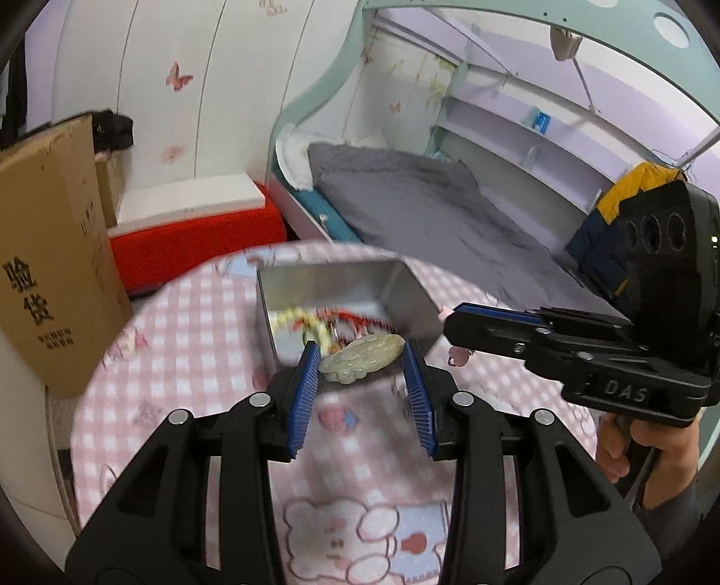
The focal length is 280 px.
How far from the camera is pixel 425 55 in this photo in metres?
1.262

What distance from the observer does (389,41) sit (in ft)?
3.616

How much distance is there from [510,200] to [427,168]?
58.6 centimetres

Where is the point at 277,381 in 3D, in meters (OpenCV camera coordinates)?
(-0.030, 0.037, 0.091)

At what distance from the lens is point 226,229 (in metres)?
0.994

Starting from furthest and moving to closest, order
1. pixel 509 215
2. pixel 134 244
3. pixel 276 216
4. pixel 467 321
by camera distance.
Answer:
pixel 509 215, pixel 276 216, pixel 134 244, pixel 467 321

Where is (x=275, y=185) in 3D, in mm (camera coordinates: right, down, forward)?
(-417, -445, 1244)

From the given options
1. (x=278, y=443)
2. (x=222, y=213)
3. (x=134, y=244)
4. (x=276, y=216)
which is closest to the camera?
(x=278, y=443)

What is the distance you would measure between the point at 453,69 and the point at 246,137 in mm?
1436

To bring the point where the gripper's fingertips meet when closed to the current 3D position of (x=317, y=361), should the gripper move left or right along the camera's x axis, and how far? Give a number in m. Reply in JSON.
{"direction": "left", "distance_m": 0.019}

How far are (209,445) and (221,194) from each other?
1.161 meters

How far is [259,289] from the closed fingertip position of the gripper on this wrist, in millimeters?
104

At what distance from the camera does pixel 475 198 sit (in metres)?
1.401

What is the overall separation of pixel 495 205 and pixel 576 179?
582mm

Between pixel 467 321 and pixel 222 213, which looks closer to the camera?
pixel 467 321

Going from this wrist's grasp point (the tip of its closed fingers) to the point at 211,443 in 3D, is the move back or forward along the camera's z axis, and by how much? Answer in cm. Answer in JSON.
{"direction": "back", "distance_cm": 6.8}

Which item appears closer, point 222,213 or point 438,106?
point 222,213

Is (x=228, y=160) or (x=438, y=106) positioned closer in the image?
(x=228, y=160)

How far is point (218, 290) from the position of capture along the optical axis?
0.263 m

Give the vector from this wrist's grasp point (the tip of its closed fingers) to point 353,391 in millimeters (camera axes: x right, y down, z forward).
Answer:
(-7, 62, 94)

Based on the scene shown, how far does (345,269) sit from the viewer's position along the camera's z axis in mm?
257

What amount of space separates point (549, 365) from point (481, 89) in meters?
1.981

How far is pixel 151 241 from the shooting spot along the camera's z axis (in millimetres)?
801

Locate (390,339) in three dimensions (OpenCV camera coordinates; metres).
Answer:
(0.013, 0.028, 0.125)

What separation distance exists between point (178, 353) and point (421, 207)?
1044mm

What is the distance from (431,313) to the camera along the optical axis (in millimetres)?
238

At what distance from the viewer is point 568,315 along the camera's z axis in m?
0.141
